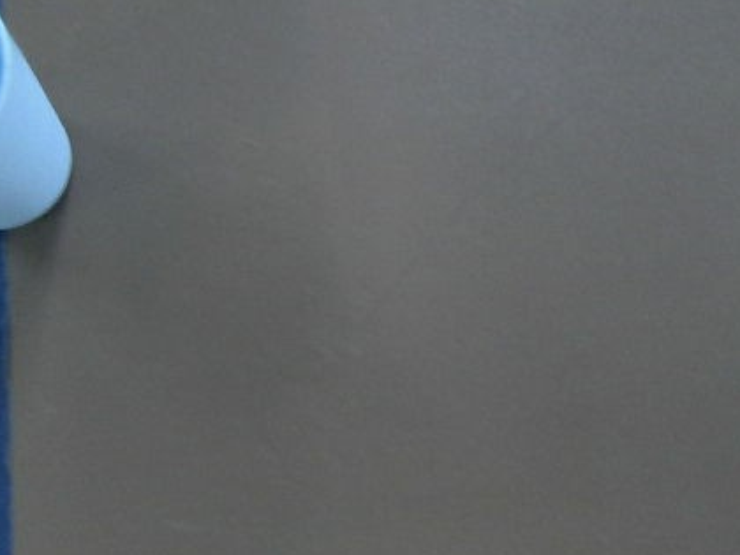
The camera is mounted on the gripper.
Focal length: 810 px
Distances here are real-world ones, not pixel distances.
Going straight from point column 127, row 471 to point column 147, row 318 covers 61 millimeters.
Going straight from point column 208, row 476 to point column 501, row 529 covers 115 millimeters.
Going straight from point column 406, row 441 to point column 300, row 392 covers 46 millimeters.
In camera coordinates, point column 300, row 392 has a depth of 323 millimeters.
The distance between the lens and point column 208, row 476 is 316 millimeters.
